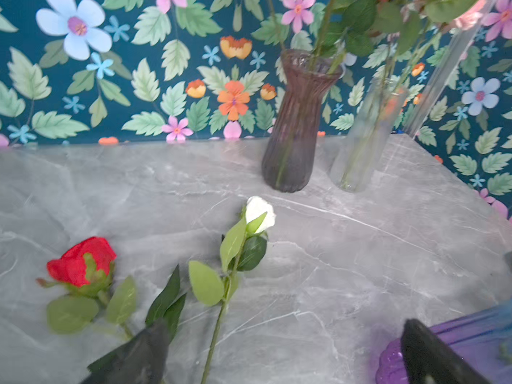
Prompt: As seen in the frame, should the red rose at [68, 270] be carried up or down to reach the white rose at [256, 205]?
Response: up

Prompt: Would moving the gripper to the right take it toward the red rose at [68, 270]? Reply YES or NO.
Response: NO

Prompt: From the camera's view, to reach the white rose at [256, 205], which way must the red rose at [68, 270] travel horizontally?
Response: right

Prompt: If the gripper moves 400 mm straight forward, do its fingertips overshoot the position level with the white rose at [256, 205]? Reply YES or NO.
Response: YES

